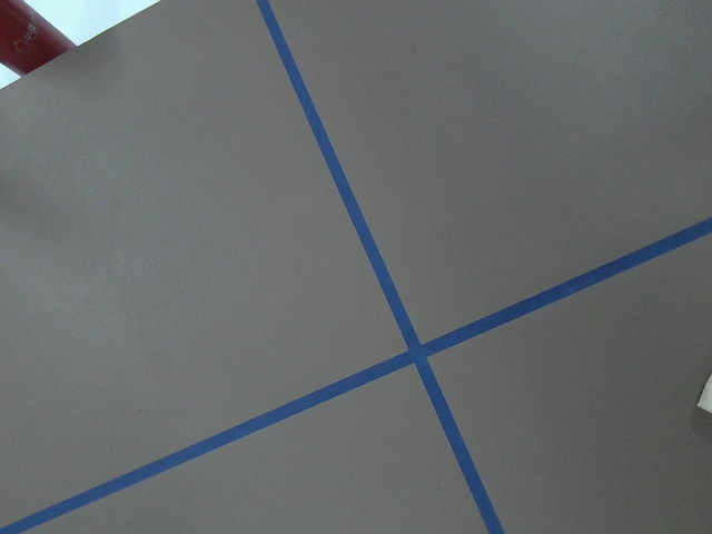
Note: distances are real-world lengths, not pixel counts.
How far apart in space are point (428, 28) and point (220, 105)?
0.19 metres

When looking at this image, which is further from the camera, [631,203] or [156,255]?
[156,255]

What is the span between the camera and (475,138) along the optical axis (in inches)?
16.19

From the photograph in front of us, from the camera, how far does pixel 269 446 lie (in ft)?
1.31

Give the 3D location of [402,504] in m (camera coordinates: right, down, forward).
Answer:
(0.033, 0.170, 0.376)

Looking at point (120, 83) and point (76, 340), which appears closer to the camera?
point (76, 340)

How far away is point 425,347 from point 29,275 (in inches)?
14.16

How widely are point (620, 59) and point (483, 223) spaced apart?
16.6 centimetres

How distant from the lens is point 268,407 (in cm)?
40.6

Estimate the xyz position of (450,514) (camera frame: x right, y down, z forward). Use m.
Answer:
(0.067, 0.174, 0.368)

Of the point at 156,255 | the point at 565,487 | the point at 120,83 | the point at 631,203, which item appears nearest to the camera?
the point at 565,487

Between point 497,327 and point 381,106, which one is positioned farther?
point 381,106

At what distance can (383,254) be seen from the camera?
1.344 feet

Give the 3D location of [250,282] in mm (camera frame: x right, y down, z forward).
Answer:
(-87, 10, 426)

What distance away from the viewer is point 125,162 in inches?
18.41

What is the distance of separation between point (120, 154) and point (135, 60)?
93mm

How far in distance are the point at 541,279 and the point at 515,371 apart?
70 millimetres

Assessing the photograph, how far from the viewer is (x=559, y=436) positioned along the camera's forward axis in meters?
0.36

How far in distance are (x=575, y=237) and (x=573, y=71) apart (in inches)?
5.26

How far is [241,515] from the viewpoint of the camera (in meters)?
0.40

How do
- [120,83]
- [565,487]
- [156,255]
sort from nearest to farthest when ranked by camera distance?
1. [565,487]
2. [156,255]
3. [120,83]

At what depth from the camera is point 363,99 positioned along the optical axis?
0.43 metres

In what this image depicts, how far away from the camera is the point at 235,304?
0.42m
